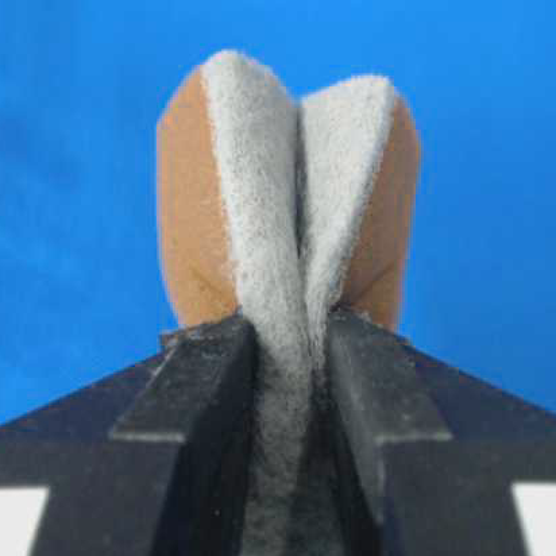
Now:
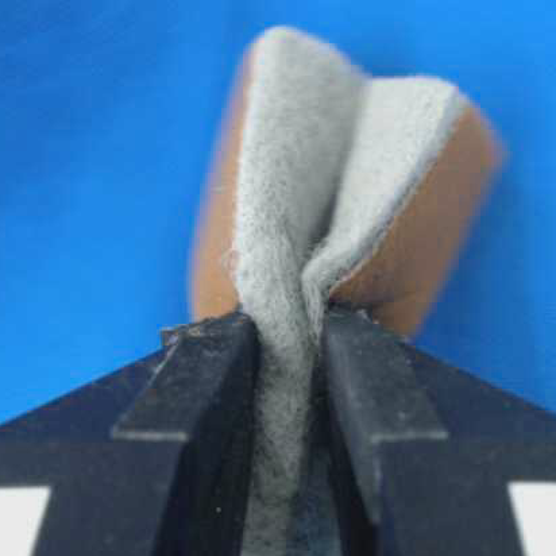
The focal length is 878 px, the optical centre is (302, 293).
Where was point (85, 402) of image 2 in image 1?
on the gripper
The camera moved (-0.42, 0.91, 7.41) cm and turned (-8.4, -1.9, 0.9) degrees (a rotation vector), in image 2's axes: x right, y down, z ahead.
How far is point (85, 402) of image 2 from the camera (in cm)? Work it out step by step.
In image 1: it moves with the camera, so can't triangulate
Depth ≈ 9.5 cm
